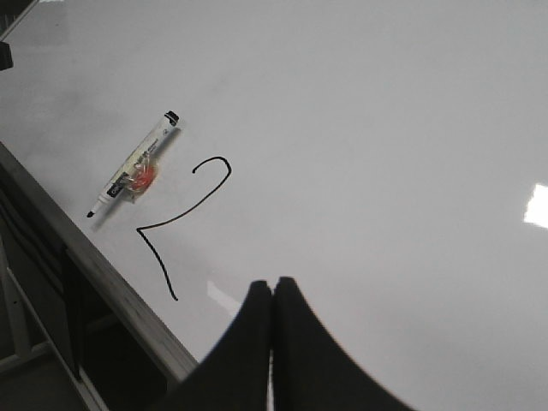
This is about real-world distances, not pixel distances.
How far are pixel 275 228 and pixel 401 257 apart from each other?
106 mm

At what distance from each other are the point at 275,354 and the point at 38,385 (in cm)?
140.1

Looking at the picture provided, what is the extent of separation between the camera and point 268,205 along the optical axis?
0.365 meters

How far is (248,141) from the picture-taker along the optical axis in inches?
16.06

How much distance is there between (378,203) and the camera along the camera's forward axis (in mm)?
320

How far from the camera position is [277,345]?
0.298ft

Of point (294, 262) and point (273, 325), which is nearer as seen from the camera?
point (273, 325)

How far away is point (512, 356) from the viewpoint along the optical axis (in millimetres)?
244

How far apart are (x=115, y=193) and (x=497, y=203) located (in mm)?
347

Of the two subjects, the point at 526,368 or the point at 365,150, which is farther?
the point at 365,150

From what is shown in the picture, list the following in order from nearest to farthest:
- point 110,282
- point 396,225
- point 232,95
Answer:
point 396,225 → point 110,282 → point 232,95

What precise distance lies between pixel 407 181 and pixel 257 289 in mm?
237

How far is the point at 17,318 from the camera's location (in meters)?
1.168

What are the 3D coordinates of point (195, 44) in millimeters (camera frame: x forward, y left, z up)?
(517, 100, 187)

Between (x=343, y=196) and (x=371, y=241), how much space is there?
46 mm

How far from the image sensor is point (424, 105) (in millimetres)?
339

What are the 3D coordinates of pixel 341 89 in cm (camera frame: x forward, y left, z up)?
(38.5, -5.9, 9.8)

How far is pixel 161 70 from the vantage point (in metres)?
0.524

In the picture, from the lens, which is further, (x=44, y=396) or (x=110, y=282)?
(x=44, y=396)

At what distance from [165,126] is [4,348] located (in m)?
1.147

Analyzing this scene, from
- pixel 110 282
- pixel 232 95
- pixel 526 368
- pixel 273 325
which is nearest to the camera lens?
pixel 273 325

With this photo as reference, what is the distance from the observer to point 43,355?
1.281 metres

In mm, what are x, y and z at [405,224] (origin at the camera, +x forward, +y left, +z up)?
(304, -93, -20)
